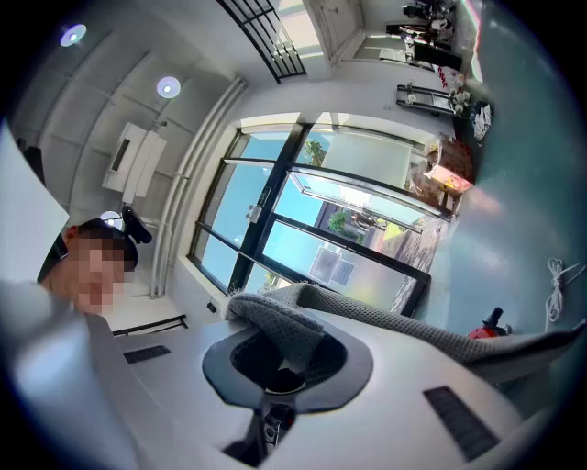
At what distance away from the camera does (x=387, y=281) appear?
1.466 m

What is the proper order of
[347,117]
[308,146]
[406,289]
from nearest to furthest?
[406,289] → [347,117] → [308,146]

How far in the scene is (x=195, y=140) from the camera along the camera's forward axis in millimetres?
2367

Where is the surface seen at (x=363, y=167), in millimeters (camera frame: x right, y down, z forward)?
(1015, -1013, 1746)

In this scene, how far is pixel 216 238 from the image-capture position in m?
2.535

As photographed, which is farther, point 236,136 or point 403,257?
point 236,136

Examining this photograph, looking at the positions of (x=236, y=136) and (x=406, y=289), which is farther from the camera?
(x=236, y=136)

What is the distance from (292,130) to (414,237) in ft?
10.125

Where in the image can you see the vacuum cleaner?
(486, 330)

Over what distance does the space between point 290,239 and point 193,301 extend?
2.289 meters

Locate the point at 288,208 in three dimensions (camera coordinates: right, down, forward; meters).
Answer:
(-0.081, -0.490, 2.310)

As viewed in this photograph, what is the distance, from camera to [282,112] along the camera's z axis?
2022 mm

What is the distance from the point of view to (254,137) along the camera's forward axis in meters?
2.870

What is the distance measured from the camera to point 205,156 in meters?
2.641

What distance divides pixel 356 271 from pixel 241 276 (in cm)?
172.1

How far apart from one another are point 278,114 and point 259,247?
247.7 cm

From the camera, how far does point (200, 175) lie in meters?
2.624

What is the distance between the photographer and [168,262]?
2.563 meters
